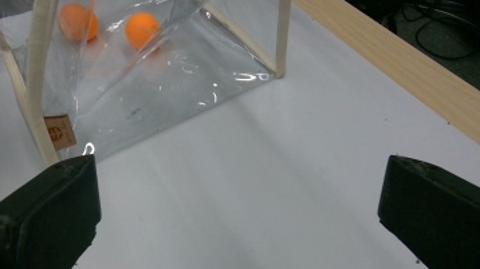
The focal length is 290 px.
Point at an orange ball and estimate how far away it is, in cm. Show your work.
Position in the image: (142, 24)
Edges: (128, 39), (152, 16)
Apparent span = √((152 − 128)² + (39 − 16)²) = 33 px
True span ≈ 3.7 cm
Distance from the camera = focal length × true span ÷ apparent span = 290 × 3.7 ÷ 33 = 32.5 cm
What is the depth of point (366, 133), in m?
0.28
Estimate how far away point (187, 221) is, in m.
0.23
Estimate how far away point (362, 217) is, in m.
0.23
